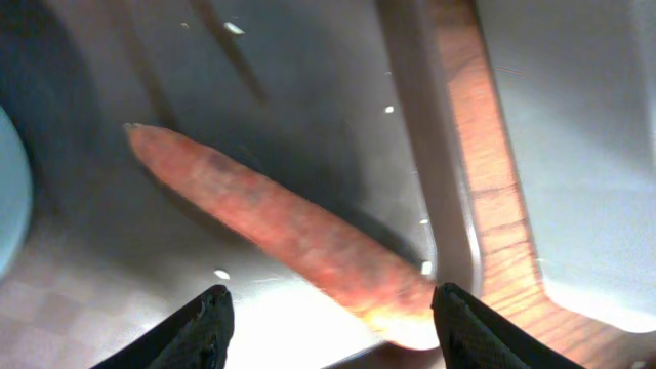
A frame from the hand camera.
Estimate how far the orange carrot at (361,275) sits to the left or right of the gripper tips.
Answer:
0.5 in right to line up with the orange carrot at (361,275).
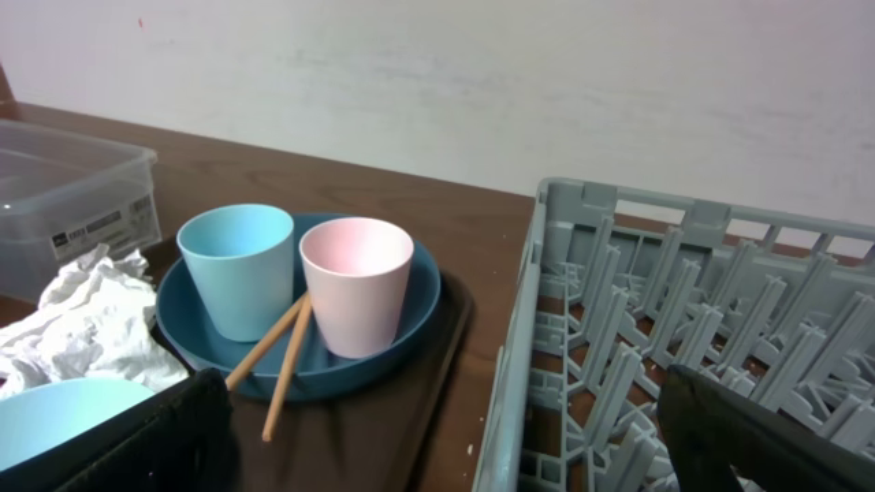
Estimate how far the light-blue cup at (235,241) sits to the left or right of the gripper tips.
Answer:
5.9 in left to line up with the light-blue cup at (235,241).
